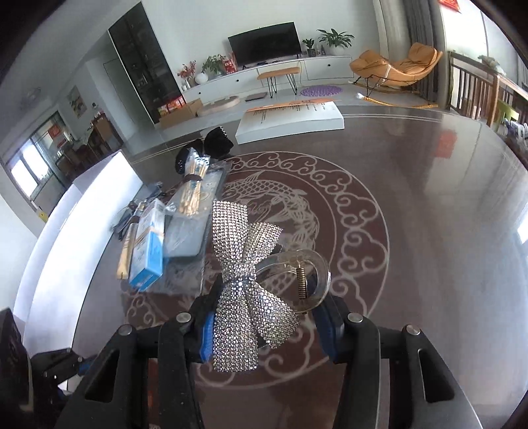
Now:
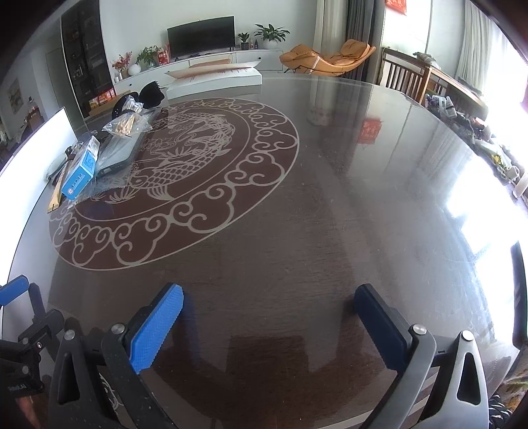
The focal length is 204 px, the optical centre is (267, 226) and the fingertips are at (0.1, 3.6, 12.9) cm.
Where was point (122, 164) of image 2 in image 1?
[192, 258]
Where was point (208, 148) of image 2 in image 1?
[289, 260]
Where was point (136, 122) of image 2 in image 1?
[203, 198]
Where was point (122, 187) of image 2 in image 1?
[196, 291]
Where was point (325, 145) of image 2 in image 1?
[418, 264]
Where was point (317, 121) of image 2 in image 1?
[410, 214]
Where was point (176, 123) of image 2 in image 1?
[250, 198]
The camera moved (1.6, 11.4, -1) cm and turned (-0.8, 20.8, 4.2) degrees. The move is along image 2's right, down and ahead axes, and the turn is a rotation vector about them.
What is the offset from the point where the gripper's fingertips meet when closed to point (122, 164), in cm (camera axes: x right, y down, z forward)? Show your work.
Match in image 1: (192, 258)
Lens distortion: too large to triangulate
Depth ≈ 18.4 cm
Right of the camera ≈ -16.8 cm
Down from the camera ≈ -7.3 cm
Offset = (right, down, depth) - fingertips = (-16.8, -7.3, 18.4) - (0.1, 3.6, 12.9) = (-16.9, -10.9, 5.5) cm
Would the fingertips close on that exact spot? no
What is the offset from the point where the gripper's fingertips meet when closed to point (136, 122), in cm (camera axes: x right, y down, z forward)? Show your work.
Match in image 1: (203, 198)
Lens distortion: too large to triangulate
Depth ≈ 21.1 cm
Right of the camera ≈ -18.0 cm
Down from the camera ≈ -14.4 cm
Offset = (right, down, depth) - fingertips = (-18.0, -14.4, 21.1) - (0.1, 3.6, 12.9) = (-18.1, -18.0, 8.2) cm
Would the fingertips close on that exact spot? no
